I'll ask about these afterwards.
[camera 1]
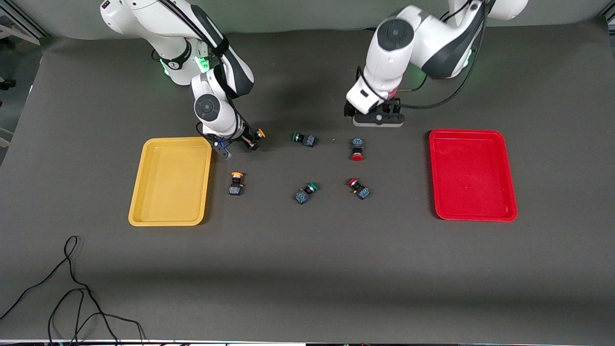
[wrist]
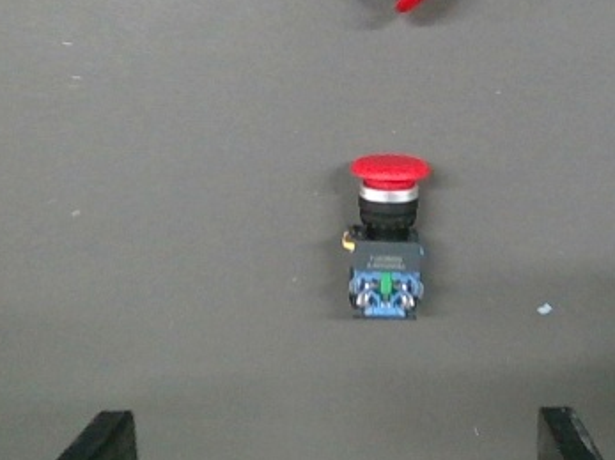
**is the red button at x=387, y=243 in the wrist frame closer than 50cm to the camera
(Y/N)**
Y

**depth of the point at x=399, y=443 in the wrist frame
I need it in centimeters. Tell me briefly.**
Somewhere near 39.1cm.

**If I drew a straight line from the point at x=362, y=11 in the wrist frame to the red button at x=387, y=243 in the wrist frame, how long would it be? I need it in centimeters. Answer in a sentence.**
The distance is about 11.7cm.

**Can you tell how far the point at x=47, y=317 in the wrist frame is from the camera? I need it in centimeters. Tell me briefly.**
Maybe 39.1cm.

